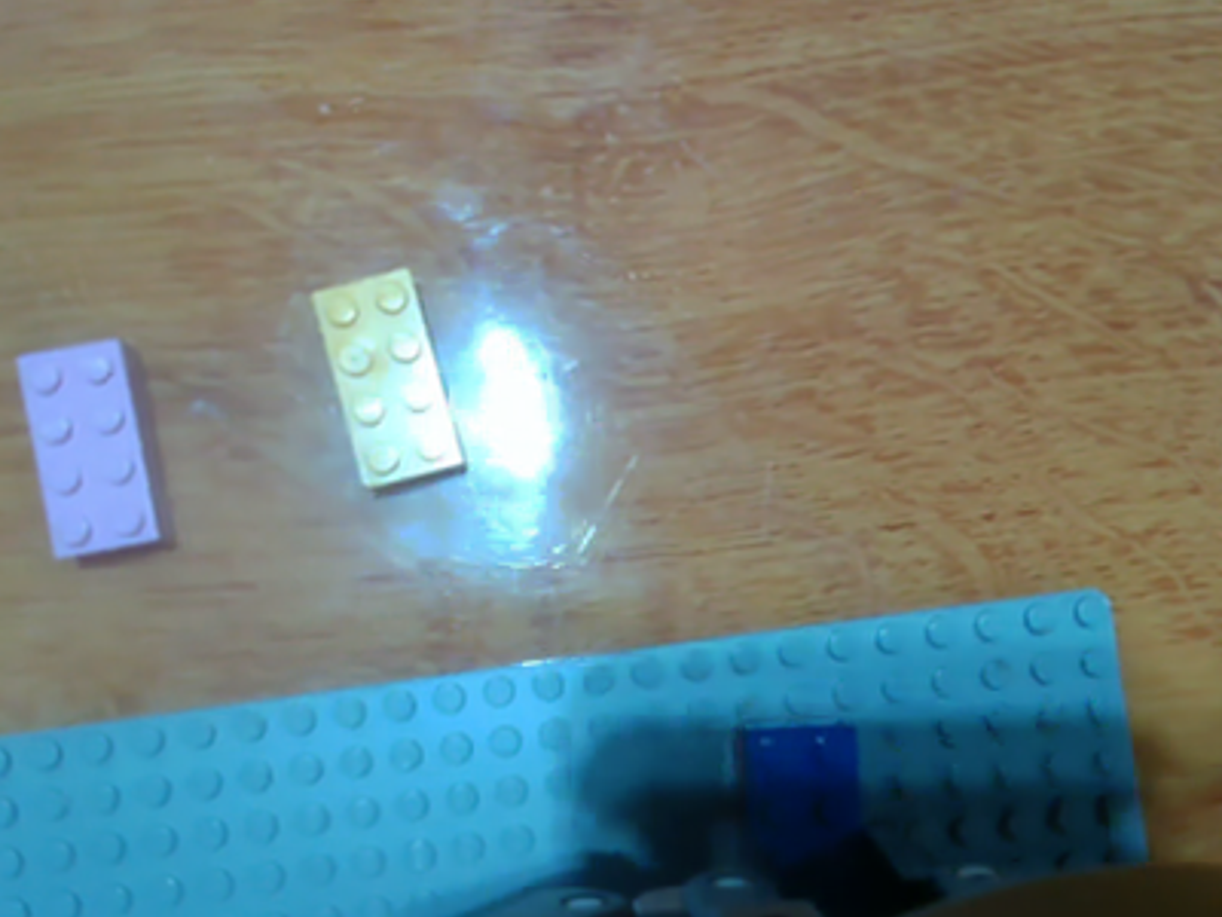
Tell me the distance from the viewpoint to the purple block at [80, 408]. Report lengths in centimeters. 21.6 centimeters.
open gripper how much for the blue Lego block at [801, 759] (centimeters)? 1.7 centimeters.
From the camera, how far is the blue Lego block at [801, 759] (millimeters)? 203 millimeters.
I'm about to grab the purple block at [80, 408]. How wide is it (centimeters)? 1.7 centimeters.
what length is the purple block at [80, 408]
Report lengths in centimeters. 3.2 centimeters.
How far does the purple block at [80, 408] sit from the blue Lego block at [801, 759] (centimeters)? 12.3 centimeters.
